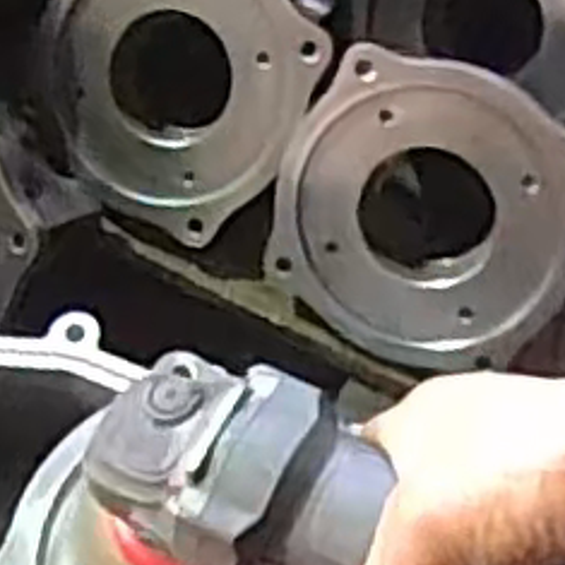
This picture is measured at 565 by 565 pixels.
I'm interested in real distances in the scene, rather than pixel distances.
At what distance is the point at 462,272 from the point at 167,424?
0.276 metres

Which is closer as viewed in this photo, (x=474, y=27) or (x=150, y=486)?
(x=150, y=486)

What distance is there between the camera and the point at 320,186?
2.408ft

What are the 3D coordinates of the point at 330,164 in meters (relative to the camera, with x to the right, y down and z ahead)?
(0.025, -0.062, 0.723)

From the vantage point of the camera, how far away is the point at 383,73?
691 mm

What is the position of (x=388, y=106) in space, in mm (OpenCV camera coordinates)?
(54, -89, 698)

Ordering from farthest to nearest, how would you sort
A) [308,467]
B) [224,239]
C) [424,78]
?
[224,239] > [424,78] > [308,467]

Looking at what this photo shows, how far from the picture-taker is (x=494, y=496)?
39.8 cm

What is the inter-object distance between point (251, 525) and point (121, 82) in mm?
374

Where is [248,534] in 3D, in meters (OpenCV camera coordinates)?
(-0.011, 0.080, 0.444)

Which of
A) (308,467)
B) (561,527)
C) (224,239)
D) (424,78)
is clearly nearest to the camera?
(561,527)

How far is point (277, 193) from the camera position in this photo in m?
0.739

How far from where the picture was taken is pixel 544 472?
39.5 centimetres

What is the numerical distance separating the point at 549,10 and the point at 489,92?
5.04 inches

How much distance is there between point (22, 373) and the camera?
61.0 centimetres

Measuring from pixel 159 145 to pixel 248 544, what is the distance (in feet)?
1.178

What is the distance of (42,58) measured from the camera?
0.757 meters

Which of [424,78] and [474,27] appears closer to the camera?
[424,78]

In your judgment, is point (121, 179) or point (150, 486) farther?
point (121, 179)

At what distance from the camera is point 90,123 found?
76.1cm

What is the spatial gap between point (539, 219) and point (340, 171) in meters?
0.107

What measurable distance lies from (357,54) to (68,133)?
17.5 cm

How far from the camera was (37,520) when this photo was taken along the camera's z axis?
0.563 metres
